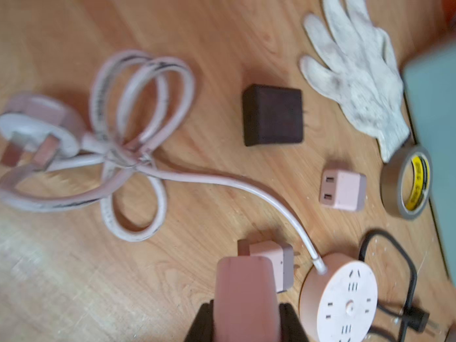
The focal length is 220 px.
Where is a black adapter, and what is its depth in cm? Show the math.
Position in the image: (272, 115)
Edges: (242, 115), (303, 112)
Size in the image = √((303 − 242)² + (115 − 112)²) = 61 px
Physical size ≈ 5.5 cm
Distance from the camera = focal length × physical size / size in the image = 220 × 5.5 / 61 = 19.8 cm
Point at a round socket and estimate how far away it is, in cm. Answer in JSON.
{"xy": [339, 302], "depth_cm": 23.9}
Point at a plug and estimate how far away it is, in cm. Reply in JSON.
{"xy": [244, 292], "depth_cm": 8.3}
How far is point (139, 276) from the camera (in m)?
0.17
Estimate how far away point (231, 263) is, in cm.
9.3
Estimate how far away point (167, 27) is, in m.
0.17
